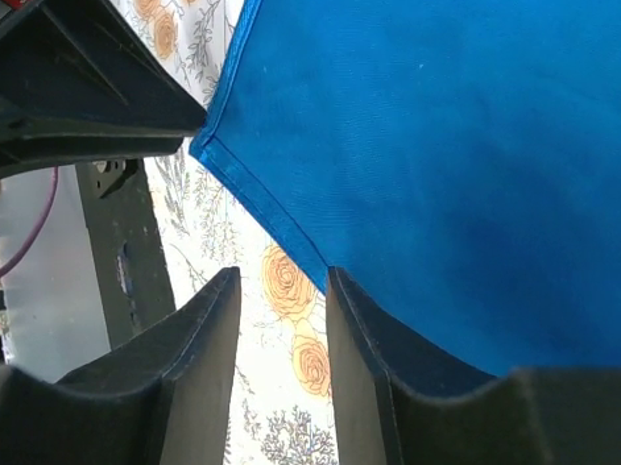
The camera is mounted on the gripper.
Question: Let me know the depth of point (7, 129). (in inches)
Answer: 6.9 in.

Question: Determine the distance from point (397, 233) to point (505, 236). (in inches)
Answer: 1.6 in.

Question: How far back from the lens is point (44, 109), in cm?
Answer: 18.2 cm.

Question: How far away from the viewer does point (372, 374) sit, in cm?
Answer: 7.6 cm.

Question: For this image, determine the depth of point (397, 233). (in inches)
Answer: 7.6 in.

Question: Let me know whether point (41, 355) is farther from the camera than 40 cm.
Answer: Yes.

